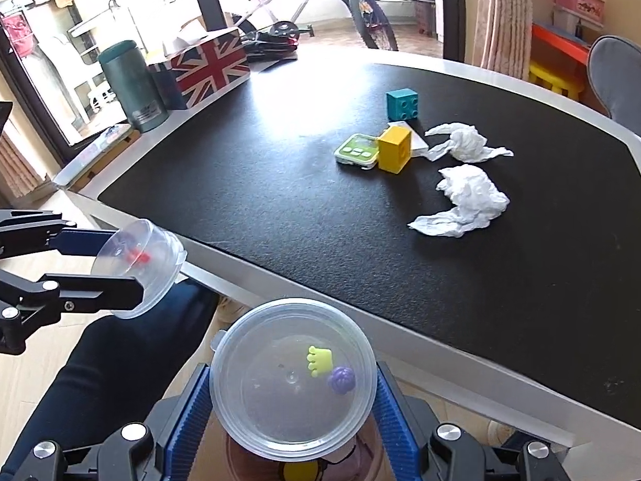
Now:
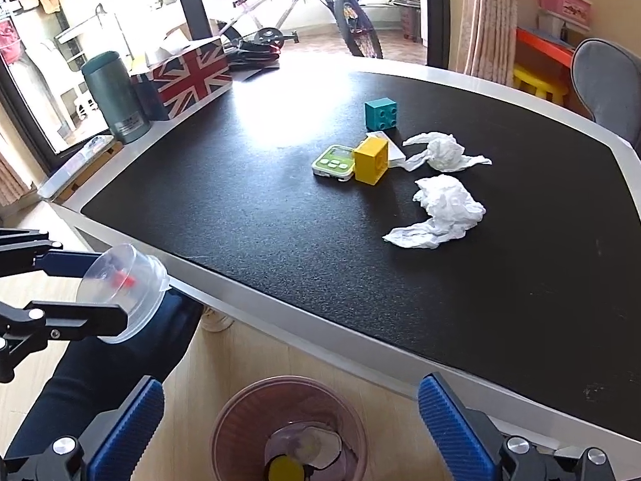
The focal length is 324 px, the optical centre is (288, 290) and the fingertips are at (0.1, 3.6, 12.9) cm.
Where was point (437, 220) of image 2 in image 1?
[462, 209]
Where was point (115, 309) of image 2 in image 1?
[131, 282]
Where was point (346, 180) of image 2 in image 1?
[369, 168]
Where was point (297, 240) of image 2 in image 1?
[321, 226]
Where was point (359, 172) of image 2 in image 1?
[383, 160]
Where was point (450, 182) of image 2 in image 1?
[473, 172]
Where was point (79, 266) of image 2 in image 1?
[93, 244]
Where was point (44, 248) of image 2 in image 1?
[58, 227]
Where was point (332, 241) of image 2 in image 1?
[357, 228]
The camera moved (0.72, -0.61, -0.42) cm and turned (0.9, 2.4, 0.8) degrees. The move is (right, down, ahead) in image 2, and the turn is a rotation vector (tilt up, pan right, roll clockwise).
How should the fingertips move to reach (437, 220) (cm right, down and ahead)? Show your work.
Match in image 1: (462, 209)
Lens distortion: too large to triangulate
Estimated depth ~ 21.2 cm
Right of the camera ~ 10.8 cm
Down from the camera ~ -5.0 cm
Offset = (right, down, depth) - fingertips = (10.8, -5.0, 21.2) - (0.1, 3.6, 12.9) = (10.7, -8.6, 8.3) cm
Between the fingers? no
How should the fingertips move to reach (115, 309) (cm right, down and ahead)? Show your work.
Match in image 1: (131, 282)
Lens distortion: too large to triangulate
Estimated depth ~ 14.5 cm
Right of the camera ~ -8.7 cm
Down from the camera ~ 1.0 cm
Offset = (right, down, depth) - fingertips = (-8.7, 1.0, 14.5) - (0.1, 3.6, 12.9) = (-8.8, -2.6, 1.6) cm
Between the fingers? no
